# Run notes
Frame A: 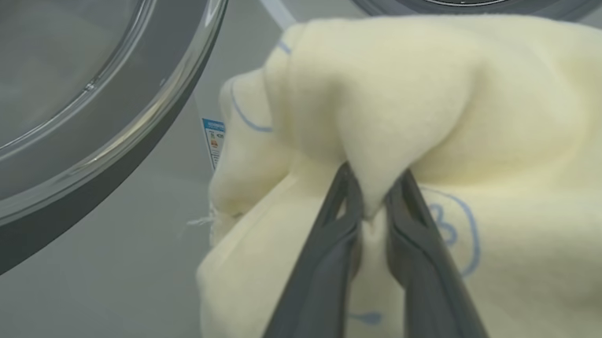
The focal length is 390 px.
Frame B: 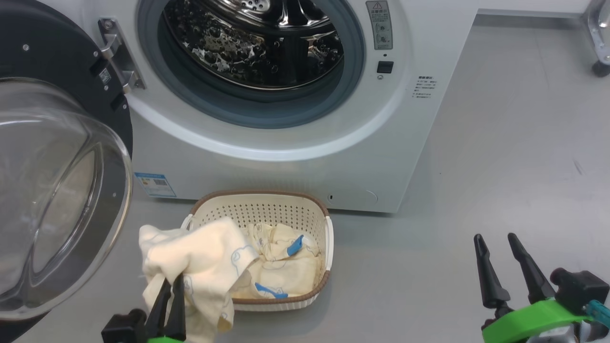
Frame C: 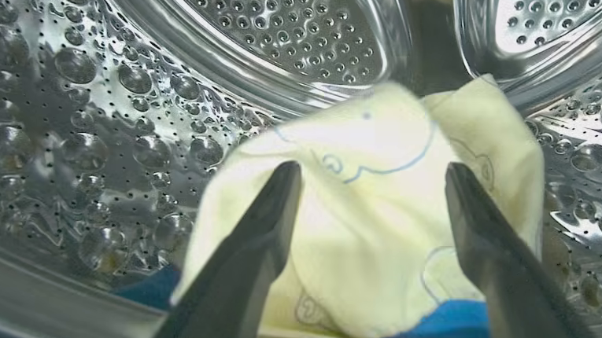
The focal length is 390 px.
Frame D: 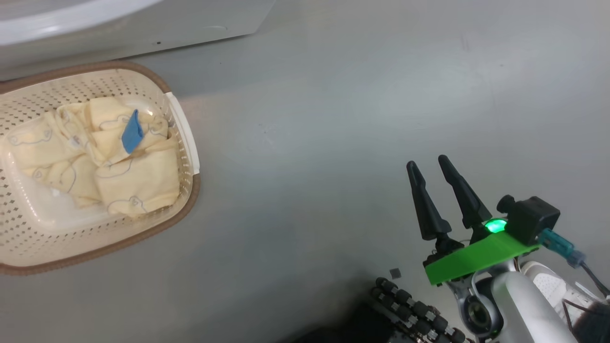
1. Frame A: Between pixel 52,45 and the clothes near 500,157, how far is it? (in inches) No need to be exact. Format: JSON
{"result_in": 11}
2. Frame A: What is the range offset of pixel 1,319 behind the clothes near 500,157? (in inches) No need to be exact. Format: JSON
{"result_in": 18}
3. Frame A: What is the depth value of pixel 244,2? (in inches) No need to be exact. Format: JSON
{"result_in": 15}
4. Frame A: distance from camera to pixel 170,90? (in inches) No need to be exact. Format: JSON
{"result_in": 9}
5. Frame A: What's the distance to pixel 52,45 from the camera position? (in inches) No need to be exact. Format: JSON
{"result_in": 10}
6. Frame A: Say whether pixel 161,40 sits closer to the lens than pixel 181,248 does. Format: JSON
{"result": true}
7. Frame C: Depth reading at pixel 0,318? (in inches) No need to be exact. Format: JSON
{"result_in": 5}
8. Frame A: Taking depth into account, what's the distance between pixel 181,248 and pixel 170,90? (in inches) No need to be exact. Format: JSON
{"result_in": 16}
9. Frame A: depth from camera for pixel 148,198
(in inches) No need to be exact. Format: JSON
{"result_in": 25}
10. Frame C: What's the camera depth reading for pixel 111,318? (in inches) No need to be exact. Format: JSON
{"result_in": 6}
